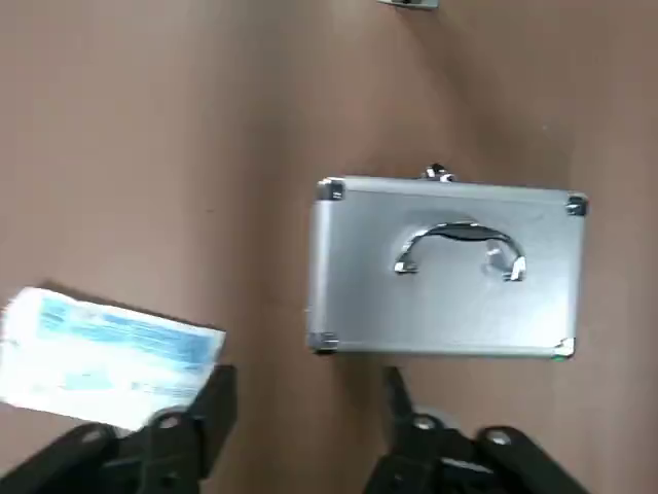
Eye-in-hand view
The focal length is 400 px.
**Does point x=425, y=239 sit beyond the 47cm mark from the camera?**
No.

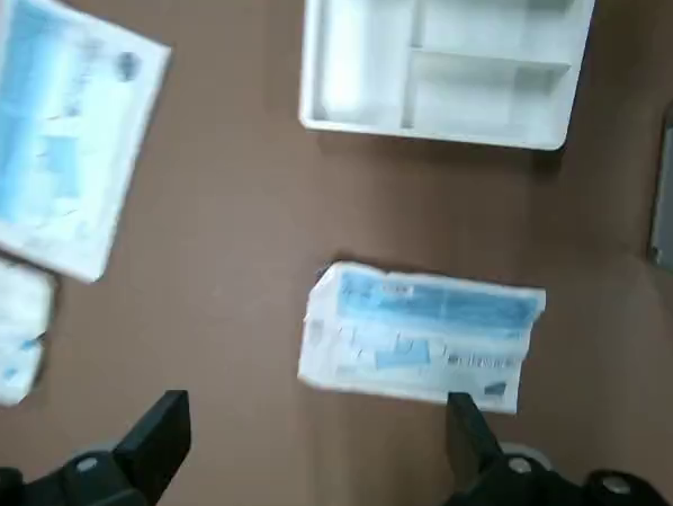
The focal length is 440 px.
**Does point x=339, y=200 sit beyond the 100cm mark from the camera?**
No.

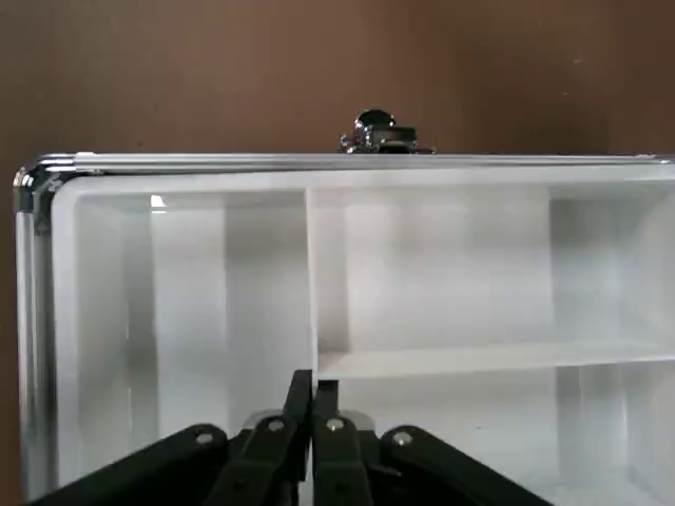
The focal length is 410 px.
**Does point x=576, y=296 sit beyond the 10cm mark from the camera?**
Yes.

